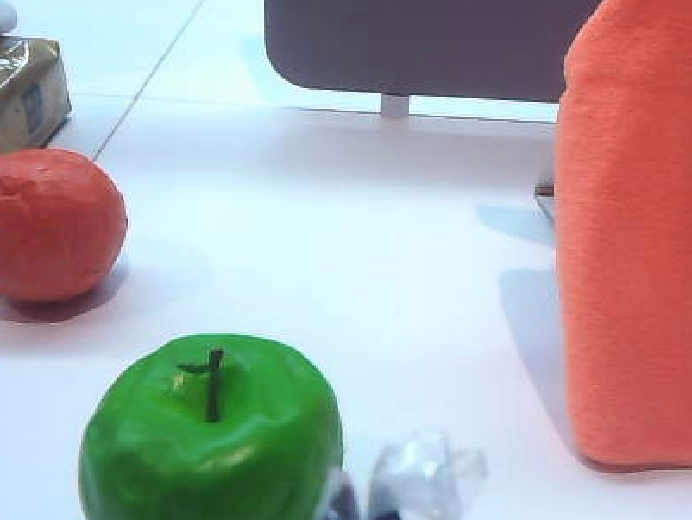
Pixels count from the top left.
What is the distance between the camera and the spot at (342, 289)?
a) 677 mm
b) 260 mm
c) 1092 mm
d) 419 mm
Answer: d
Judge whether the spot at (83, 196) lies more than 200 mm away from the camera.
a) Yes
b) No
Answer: a
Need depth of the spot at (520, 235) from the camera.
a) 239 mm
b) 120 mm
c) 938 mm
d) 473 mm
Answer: d
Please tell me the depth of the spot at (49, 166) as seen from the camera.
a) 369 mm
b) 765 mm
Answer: a
